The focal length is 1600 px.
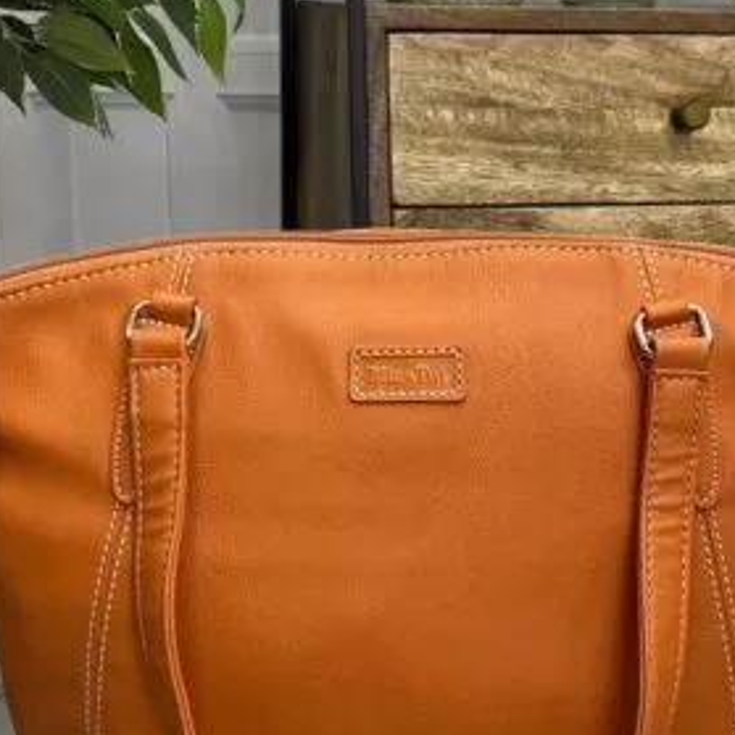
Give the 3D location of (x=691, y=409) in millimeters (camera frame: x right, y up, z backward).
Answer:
(134, -18, -661)

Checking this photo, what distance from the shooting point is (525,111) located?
1274mm

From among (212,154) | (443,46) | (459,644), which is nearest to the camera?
(459,644)

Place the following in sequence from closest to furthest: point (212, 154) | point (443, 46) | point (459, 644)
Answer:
point (459, 644), point (443, 46), point (212, 154)

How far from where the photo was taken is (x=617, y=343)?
673 mm

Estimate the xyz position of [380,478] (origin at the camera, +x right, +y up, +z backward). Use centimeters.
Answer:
(1, -5, -66)

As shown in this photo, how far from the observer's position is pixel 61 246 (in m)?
1.91

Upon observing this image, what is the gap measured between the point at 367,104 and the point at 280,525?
65 cm

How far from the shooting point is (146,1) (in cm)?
83

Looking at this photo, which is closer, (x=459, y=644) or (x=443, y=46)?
(x=459, y=644)

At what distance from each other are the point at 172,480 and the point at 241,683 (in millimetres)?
89

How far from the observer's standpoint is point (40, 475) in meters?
0.68

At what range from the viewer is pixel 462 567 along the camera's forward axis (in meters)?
0.66

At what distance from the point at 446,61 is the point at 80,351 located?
65cm

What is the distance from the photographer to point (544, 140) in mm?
1281

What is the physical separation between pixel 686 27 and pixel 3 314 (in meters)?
0.78

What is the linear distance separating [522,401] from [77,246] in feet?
4.38

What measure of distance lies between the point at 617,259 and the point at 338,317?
0.40 feet

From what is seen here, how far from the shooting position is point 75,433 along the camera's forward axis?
26.5 inches

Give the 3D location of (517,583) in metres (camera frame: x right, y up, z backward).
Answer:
(0.06, -0.09, -0.66)

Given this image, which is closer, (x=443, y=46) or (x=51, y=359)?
(x=51, y=359)

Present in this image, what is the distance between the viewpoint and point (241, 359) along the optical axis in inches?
26.5

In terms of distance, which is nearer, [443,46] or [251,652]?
[251,652]
